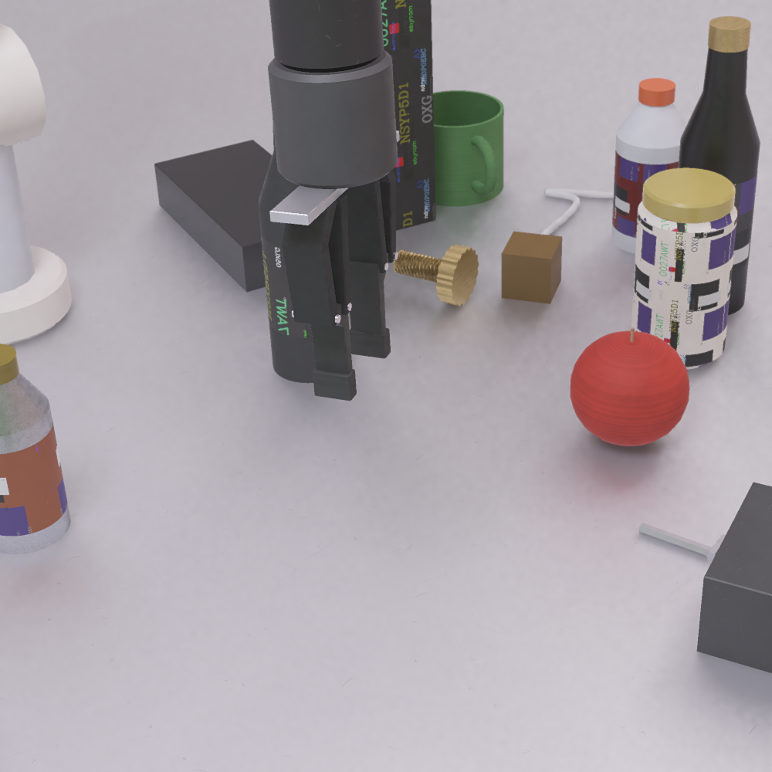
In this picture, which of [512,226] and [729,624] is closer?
[729,624]

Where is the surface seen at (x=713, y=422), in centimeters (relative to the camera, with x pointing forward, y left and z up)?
(110.6, -23.4, -2.6)

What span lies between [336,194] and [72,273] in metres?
0.581

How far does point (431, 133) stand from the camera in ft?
4.427

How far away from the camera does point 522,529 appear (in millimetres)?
1009

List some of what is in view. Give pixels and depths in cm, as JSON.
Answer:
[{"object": "mug", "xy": [468, 147], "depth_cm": 138.9}, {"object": "block", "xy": [531, 267], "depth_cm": 124.7}]

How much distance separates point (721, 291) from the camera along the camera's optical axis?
113.5 cm

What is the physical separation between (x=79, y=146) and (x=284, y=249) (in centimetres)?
82.2

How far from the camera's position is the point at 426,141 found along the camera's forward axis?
4.432 feet

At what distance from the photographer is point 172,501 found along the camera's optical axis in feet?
3.444

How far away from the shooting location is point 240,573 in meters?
0.982

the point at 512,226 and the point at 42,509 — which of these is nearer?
the point at 42,509

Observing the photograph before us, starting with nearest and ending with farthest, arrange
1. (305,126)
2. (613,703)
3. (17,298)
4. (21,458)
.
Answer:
(305,126) < (613,703) < (21,458) < (17,298)

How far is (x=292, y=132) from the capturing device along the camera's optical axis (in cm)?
79.6

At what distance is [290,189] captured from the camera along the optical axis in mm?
1093

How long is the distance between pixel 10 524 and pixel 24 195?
560mm

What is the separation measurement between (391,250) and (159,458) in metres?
0.290

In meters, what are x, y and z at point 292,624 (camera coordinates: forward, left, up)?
(0.939, 0.057, -0.144)
